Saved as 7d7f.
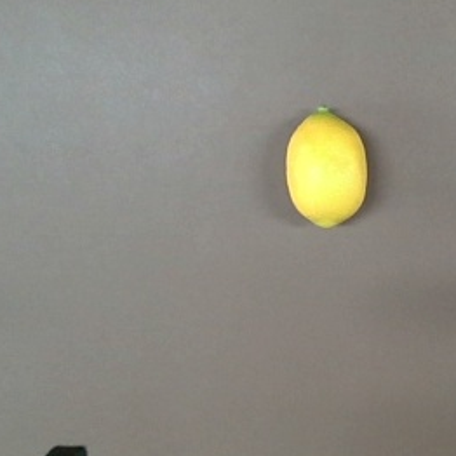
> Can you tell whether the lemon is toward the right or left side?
right
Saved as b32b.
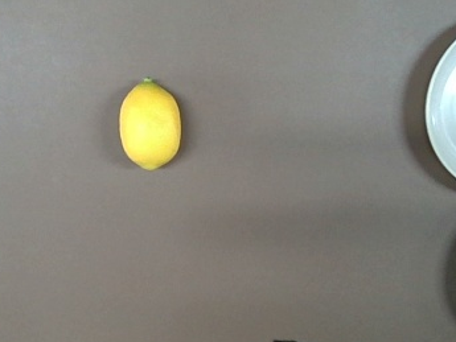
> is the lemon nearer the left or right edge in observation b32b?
left
